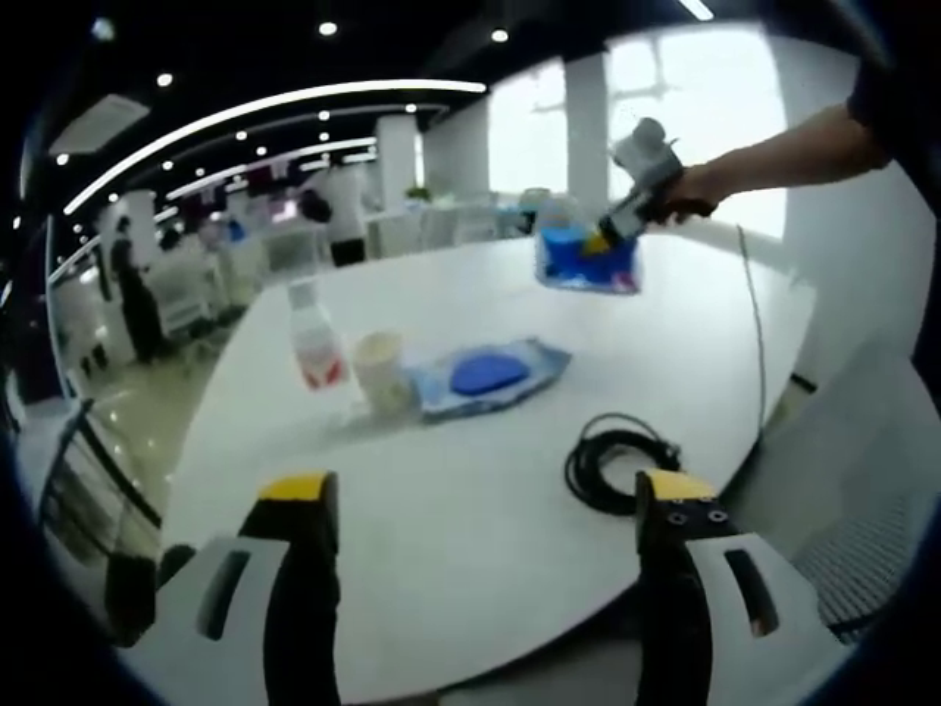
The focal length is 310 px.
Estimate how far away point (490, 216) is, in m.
2.709
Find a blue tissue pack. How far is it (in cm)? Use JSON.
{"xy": [485, 378], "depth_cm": 40.3}
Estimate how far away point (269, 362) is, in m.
0.473
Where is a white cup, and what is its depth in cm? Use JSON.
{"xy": [384, 381], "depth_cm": 33.5}
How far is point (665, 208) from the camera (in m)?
0.298
